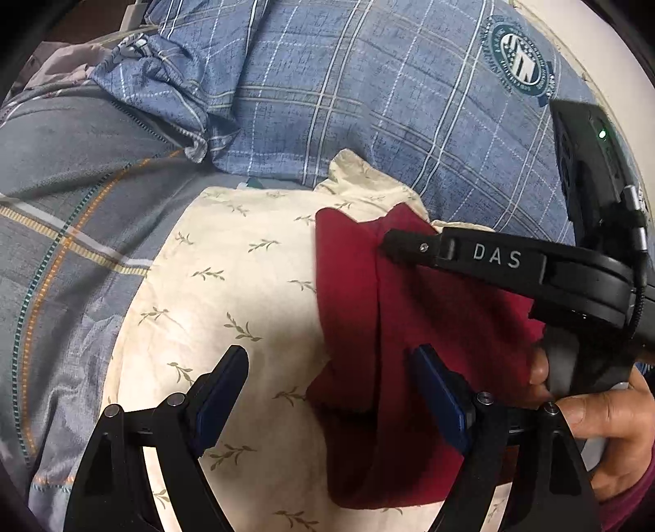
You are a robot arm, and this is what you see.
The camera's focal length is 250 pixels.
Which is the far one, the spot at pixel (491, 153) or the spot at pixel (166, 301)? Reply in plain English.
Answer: It would be the spot at pixel (491, 153).
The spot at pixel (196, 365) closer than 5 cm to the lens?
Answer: no
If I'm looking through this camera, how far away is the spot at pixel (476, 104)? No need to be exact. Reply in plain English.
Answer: I'd estimate 23 cm.
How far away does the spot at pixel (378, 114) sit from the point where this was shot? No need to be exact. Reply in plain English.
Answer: Around 25 cm.
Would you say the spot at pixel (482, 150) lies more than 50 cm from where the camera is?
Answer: no
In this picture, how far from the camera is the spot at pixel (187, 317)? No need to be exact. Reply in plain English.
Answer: Somewhere near 15 cm.
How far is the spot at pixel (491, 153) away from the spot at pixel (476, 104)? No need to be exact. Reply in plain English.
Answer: Roughly 7 cm in a straight line.
